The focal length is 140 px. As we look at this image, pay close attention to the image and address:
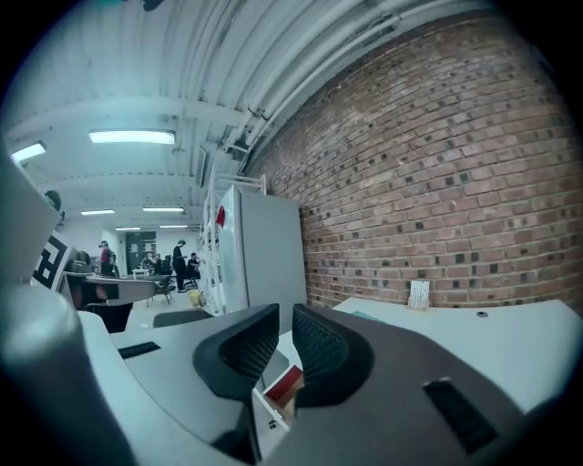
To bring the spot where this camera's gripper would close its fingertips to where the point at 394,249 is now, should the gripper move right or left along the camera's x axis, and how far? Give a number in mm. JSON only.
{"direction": "right", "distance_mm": 559}

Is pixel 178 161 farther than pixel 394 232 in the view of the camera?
Yes

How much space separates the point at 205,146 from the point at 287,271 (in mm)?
2044

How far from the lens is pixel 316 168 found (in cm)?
101.5

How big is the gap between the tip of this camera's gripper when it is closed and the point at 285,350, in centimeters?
45.6

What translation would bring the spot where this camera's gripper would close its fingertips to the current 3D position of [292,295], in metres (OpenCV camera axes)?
(0.035, 0.381, 0.846)

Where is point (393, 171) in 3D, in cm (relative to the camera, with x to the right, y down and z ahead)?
(55.9, -34.3, 58.8)

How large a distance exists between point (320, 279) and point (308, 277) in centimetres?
12.5

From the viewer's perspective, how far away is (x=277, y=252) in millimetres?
918

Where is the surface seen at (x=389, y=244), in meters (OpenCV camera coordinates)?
(0.534, 0.045, 0.635)

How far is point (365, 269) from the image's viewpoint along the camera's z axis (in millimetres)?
740

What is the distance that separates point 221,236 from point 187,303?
2721mm

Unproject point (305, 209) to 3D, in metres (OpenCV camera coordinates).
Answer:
(0.139, -0.218, 1.131)

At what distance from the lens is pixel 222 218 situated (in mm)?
914

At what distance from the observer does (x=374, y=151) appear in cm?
65.4

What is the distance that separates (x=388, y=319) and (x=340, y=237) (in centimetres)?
55.3

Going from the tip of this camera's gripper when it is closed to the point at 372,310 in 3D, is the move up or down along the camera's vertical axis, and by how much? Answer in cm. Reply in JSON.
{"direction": "down", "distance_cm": 32.8}

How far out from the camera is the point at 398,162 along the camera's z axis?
561 mm

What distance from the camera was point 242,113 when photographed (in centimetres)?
135.2

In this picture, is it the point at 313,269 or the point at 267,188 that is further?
the point at 267,188

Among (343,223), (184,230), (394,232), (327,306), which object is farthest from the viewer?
(184,230)

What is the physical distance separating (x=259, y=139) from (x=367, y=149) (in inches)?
64.86

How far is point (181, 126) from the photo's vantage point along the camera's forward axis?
128.7cm

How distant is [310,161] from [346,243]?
734 mm

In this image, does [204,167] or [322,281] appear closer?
[322,281]

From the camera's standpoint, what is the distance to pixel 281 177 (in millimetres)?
1399

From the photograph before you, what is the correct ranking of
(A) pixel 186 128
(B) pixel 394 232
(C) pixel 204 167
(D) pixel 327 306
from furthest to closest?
1. (C) pixel 204 167
2. (A) pixel 186 128
3. (D) pixel 327 306
4. (B) pixel 394 232
